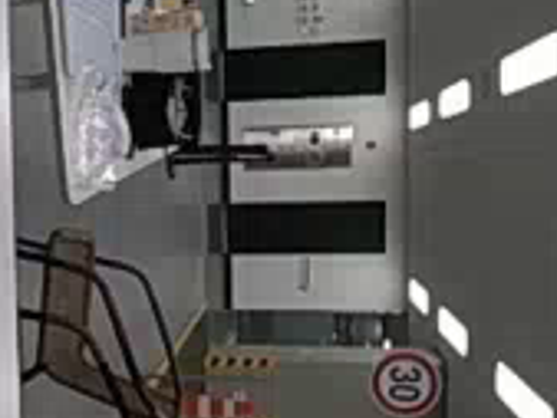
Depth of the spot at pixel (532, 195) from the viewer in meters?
The spot at pixel (532, 195) sits 5.35 meters from the camera.
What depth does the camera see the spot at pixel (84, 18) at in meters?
From the look of it, the spot at pixel (84, 18) is 1.22 meters from the camera.
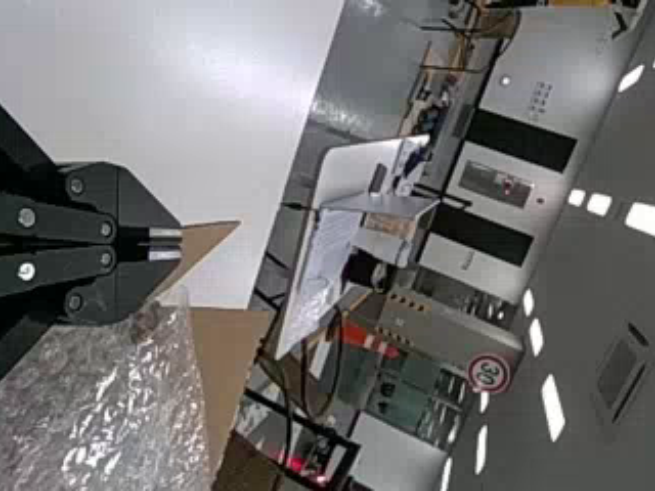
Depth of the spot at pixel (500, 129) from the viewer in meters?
The spot at pixel (500, 129) sits 9.20 meters from the camera.
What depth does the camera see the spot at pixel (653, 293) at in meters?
From the look of it, the spot at pixel (653, 293) is 3.69 meters from the camera.
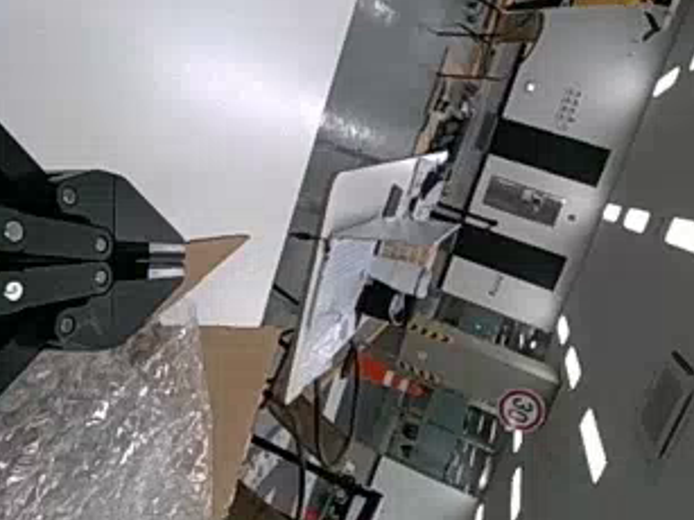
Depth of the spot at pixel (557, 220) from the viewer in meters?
The spot at pixel (557, 220) sits 9.36 meters from the camera.
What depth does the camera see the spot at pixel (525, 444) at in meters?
From the look of it, the spot at pixel (525, 444) is 8.31 meters from the camera.
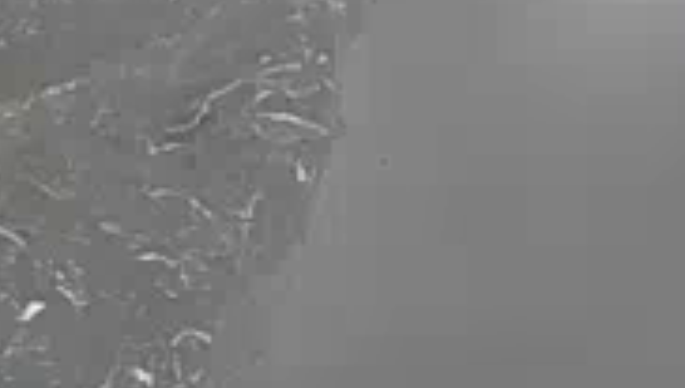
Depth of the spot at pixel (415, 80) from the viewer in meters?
The spot at pixel (415, 80) sits 0.24 meters from the camera.
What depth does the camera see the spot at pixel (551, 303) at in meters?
From the look of it, the spot at pixel (551, 303) is 0.23 meters from the camera.
